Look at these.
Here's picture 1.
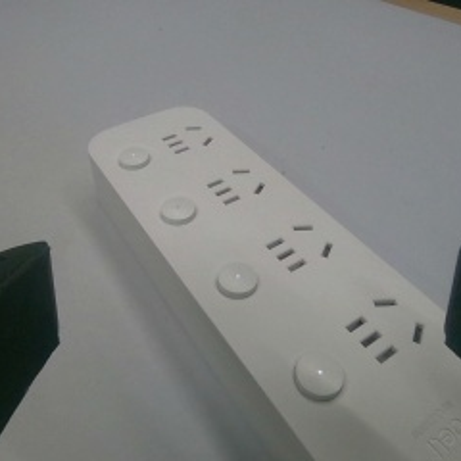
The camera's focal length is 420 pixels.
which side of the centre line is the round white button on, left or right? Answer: right
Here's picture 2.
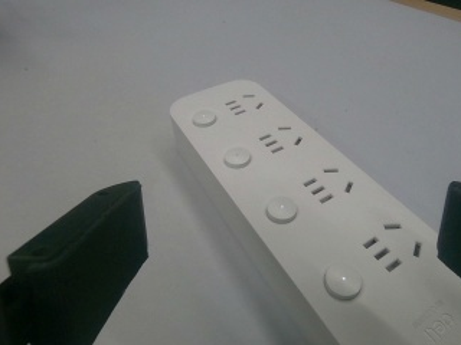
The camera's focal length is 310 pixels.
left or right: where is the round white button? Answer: right
